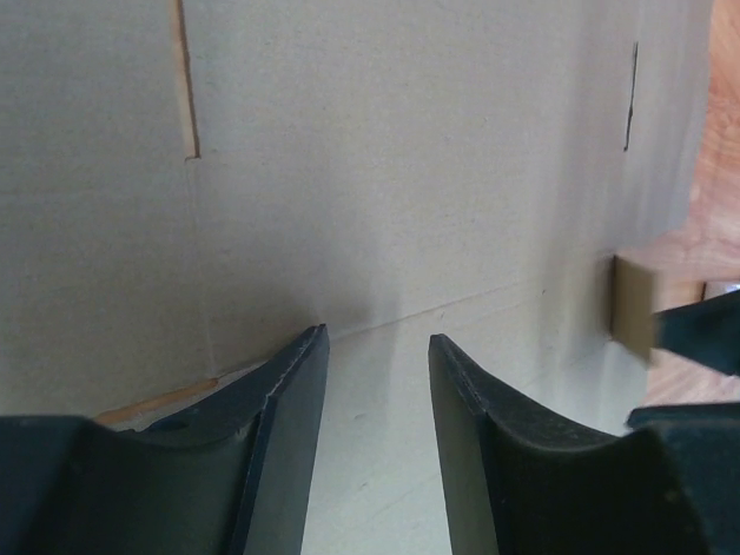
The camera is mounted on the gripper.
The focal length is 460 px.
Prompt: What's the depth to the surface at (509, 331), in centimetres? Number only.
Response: 22.2

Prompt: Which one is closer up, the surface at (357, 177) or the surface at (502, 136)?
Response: surface at (357, 177)

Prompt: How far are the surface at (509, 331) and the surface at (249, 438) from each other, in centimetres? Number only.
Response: 17.5

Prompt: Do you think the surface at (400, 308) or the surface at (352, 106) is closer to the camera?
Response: surface at (352, 106)

